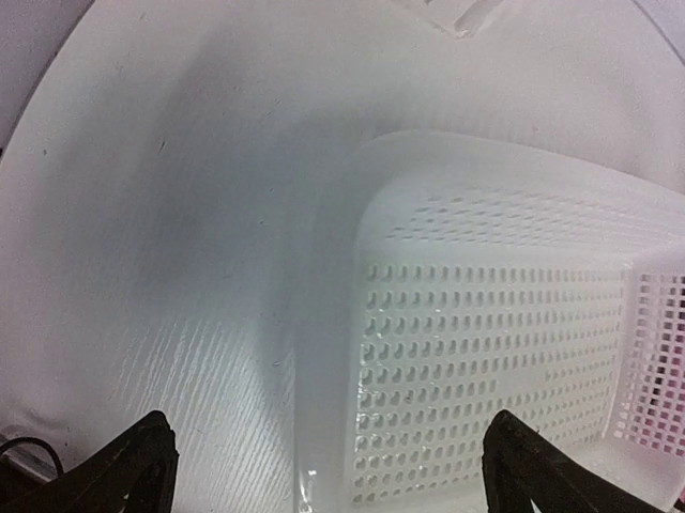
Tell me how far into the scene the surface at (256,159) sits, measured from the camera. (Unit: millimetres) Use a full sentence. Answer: The image puts the surface at (256,159) at a depth of 209 mm.
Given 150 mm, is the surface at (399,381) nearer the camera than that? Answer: no
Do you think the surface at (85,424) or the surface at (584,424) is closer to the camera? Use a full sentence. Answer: When the surface at (85,424) and the surface at (584,424) are compared by distance to the camera, the closer is the surface at (85,424).
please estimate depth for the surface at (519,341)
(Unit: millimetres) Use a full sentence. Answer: In camera coordinates, the surface at (519,341) has a depth of 247 mm.
